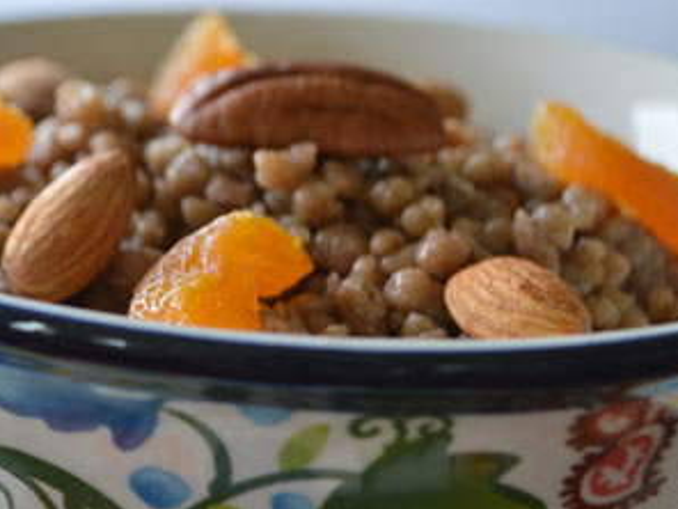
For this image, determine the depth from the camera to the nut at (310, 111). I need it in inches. Its depth is about 11.1 inches.
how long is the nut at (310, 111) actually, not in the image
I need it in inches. It comes to about 1.4 inches.
